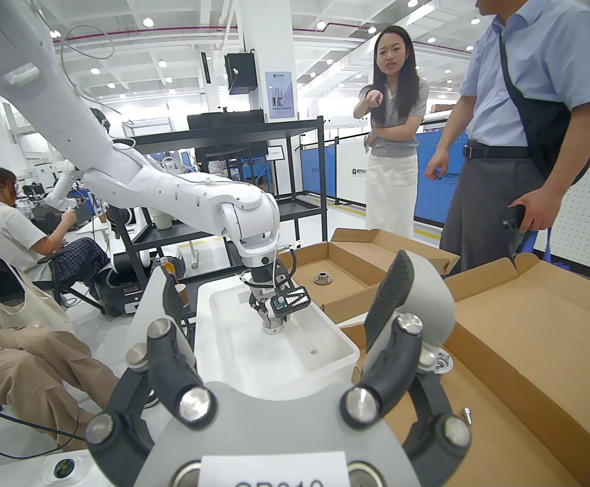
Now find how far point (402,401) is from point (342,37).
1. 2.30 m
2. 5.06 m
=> 2
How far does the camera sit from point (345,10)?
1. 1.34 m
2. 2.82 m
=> 2
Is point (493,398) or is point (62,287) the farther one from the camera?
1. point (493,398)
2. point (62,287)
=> 2
